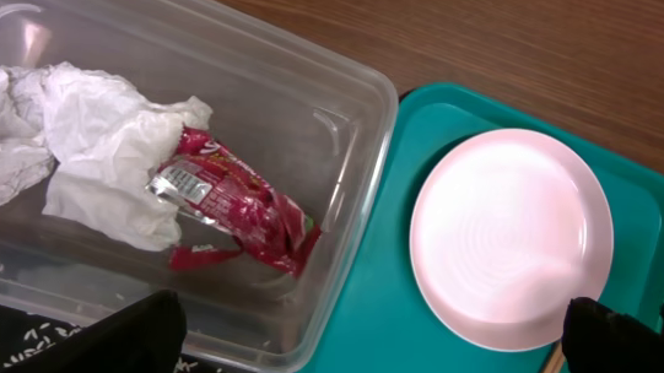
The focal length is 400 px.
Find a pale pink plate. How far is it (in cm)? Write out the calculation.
Location: (512, 238)
Endpoints: (437, 316), (583, 161)
Span in pixels = √((583 - 437)² + (316 - 161)²) = 213 px
True span ≈ 18.4 cm
Depth = focal length × true span / span in pixels = 400 × 18.4 / 213 = 34.6 cm
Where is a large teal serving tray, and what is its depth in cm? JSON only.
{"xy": [389, 350], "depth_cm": 33.2}
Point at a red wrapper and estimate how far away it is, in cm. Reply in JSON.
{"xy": [204, 180], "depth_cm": 25.0}
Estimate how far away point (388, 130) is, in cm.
23.4
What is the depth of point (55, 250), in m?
0.29
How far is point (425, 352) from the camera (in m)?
0.34
